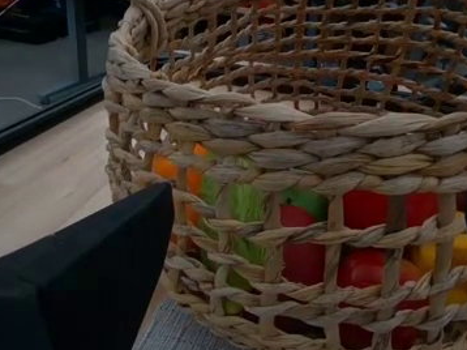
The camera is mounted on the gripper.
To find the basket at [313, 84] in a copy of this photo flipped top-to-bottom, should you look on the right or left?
Right.
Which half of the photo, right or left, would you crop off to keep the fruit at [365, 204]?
Left.
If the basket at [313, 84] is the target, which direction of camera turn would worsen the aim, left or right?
Left.
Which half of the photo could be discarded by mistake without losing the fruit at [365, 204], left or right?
Left.
